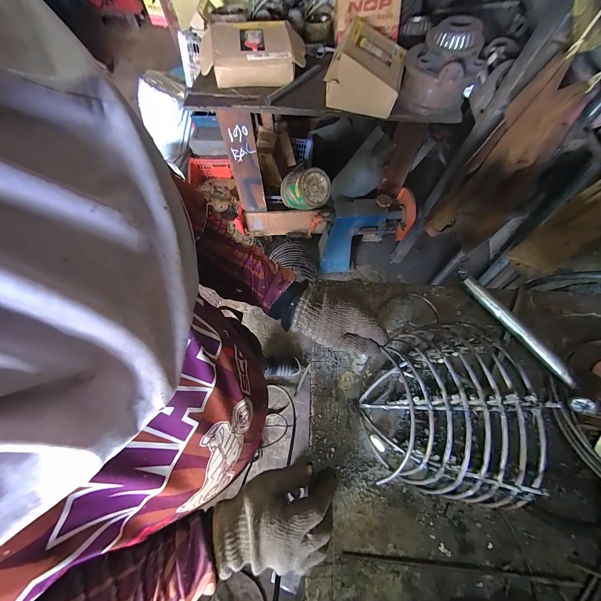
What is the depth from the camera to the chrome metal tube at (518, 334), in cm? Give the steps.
Edge pixels: (464, 279), (576, 385)
Real size across the line of sight ≈ 25.2 cm
Size in the image = √((576 − 464)² + (385 − 279)²) = 154 px
Focal length ≈ 250 px
Depth = focal length × real size / size in the image = 250 × 25.2 / 154 = 40.9 cm
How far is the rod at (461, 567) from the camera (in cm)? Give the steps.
Edge pixels: (345, 552), (581, 583)
Real size across the line of sight ≈ 30.1 cm
Size in the image = √((581 − 345)² + (583 − 552)²) = 238 px
Depth = focal length × real size / size in the image = 250 × 30.1 / 238 = 31.6 cm
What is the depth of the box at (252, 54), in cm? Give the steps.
Edge pixels: (199, 54), (306, 53)
Real size across the line of sight ≈ 36.2 cm
Size in the image = √((306 − 199)² + (54 − 53)²) = 107 px
Depth = focal length × real size / size in the image = 250 × 36.2 / 107 = 84.6 cm
